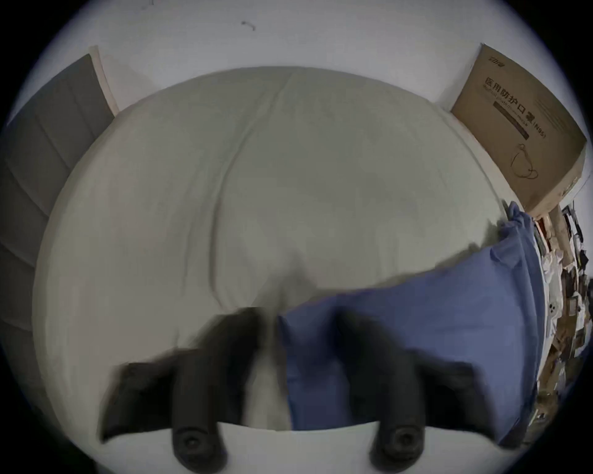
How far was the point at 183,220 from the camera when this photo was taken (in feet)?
0.422

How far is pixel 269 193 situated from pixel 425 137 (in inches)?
12.74

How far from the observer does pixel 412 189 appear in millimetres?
164

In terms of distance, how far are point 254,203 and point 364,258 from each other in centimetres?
9.8

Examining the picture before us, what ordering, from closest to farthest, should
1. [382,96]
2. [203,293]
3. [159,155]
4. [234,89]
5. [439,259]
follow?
1. [203,293]
2. [439,259]
3. [159,155]
4. [234,89]
5. [382,96]

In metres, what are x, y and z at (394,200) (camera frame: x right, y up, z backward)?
(0.096, 0.037, -0.153)

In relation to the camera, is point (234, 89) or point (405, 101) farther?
point (405, 101)

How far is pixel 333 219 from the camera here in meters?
0.138

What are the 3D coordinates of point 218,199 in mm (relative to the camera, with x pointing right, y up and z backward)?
(-67, 33, -139)

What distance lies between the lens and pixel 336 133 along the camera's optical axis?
0.639 ft

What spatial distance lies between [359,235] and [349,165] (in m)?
0.081

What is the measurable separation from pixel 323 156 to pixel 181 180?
150mm

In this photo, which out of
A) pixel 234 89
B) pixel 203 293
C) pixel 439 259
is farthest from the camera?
pixel 234 89

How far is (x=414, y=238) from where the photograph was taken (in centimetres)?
13.7

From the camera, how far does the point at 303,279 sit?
11.6cm

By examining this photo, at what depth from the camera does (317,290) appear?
0.374ft

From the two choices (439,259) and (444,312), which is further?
(439,259)

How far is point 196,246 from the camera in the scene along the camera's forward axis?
120mm

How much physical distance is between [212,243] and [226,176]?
69 millimetres

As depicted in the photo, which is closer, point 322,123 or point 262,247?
point 262,247

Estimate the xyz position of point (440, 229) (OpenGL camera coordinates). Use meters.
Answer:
(0.151, 0.009, -0.145)

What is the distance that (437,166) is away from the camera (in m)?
0.197

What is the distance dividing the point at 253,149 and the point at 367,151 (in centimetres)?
13.1
